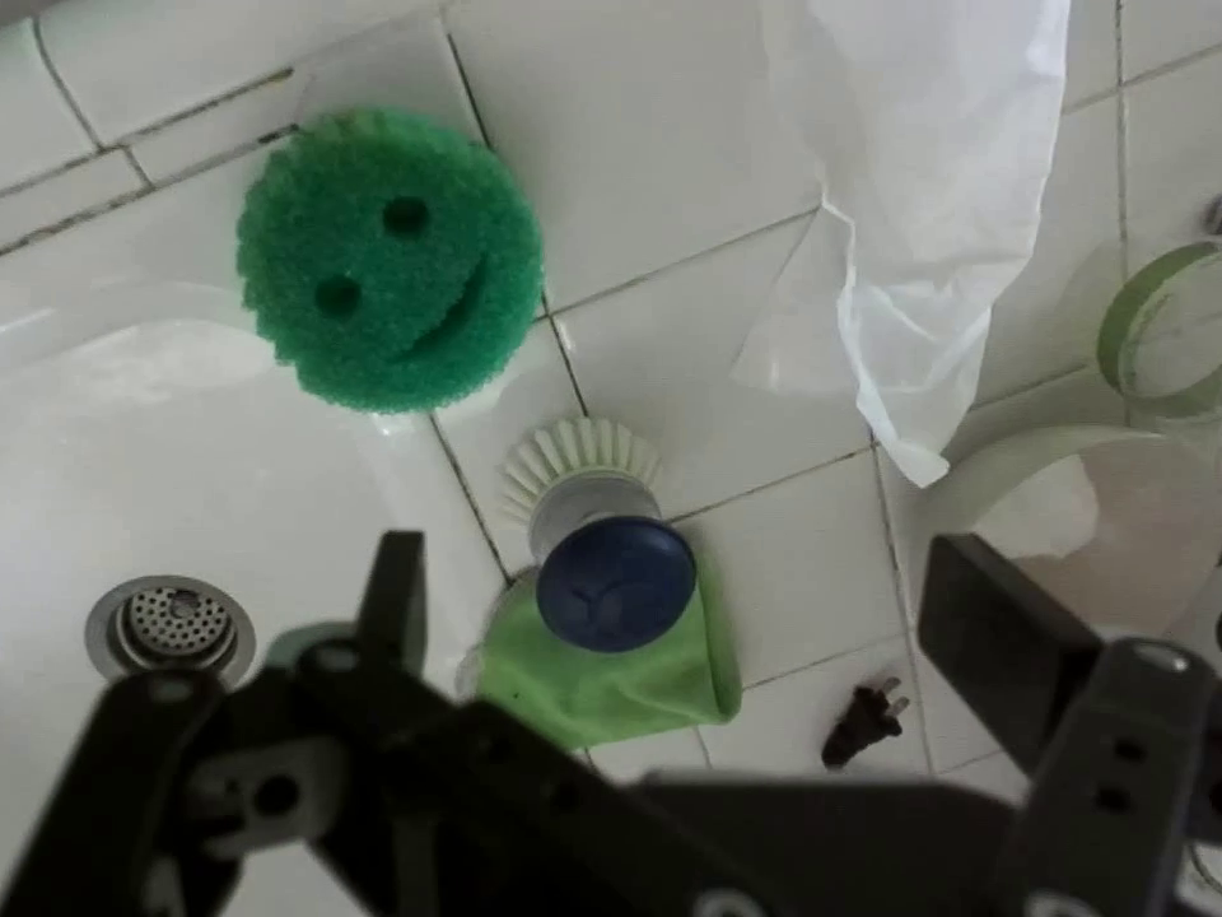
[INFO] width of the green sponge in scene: 9.5cm
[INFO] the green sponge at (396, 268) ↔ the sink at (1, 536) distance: 42.2cm
